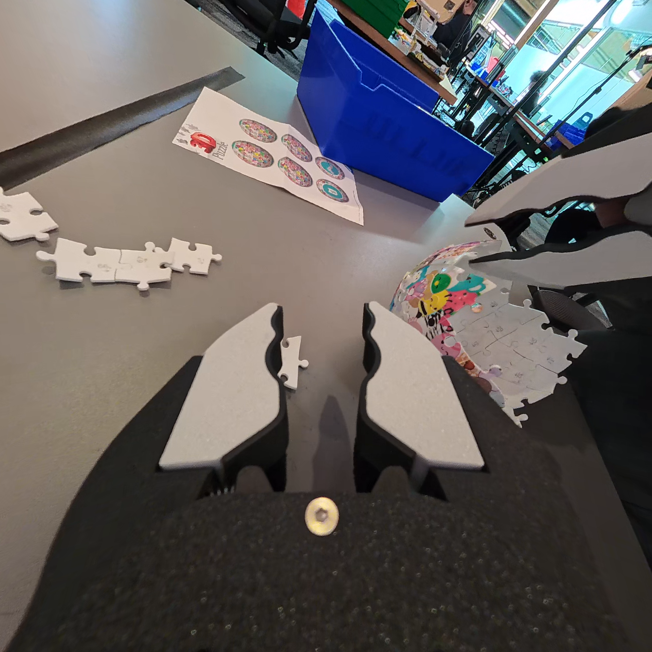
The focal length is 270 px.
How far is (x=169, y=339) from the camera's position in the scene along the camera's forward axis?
0.160 metres

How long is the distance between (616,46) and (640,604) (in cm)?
816.4

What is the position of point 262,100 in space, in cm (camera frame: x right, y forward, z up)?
(-9.0, 38.8, 32.0)

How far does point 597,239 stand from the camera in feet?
0.496

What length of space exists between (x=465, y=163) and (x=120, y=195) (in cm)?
47.9

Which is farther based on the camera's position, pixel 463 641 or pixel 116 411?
pixel 116 411

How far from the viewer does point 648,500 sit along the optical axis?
0.895 ft

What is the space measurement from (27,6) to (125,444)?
44.1cm

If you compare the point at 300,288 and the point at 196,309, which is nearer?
the point at 196,309

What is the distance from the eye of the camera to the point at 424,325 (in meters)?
0.156

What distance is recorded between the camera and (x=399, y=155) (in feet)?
1.332

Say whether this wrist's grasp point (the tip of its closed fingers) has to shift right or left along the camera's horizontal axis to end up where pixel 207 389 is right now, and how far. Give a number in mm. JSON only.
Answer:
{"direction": "left", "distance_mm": 33}

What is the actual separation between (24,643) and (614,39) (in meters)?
8.506

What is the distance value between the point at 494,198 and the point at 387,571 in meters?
0.202

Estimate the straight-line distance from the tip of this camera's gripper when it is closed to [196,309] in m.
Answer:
0.089

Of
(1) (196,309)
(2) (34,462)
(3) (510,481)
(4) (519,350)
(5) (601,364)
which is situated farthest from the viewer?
(5) (601,364)

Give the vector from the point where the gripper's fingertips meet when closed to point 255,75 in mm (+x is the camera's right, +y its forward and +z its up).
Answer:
(-108, 279, 376)

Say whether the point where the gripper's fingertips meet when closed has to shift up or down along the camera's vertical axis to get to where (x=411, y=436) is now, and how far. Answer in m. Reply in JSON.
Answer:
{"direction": "down", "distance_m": 0.037}

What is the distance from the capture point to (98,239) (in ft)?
0.561

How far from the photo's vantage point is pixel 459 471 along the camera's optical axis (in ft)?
0.198

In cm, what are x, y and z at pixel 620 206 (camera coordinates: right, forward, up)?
(17.3, 16.0, 7.0)

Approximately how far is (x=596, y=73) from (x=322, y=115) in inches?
297.83

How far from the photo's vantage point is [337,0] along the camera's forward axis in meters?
1.128

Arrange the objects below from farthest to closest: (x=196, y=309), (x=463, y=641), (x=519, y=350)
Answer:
(x=519, y=350)
(x=196, y=309)
(x=463, y=641)

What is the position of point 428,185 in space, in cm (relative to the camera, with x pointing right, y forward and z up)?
(17.7, 47.2, 24.2)

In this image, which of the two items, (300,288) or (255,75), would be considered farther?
(255,75)

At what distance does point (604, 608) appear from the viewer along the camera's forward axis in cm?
4.2
